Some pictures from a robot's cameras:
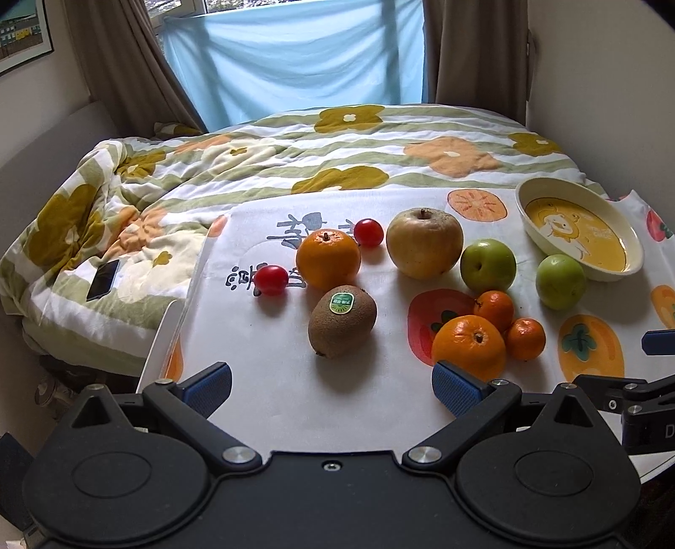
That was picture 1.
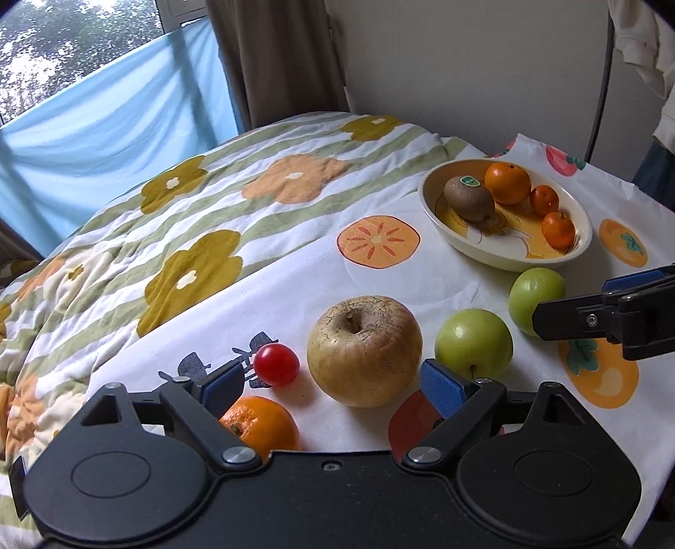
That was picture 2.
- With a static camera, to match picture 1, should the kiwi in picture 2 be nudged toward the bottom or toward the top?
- Toward the bottom.
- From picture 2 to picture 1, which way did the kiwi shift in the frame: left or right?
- Left.
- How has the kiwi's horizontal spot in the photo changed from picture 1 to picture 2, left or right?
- Right.
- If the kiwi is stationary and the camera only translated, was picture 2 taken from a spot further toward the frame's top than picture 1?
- No.
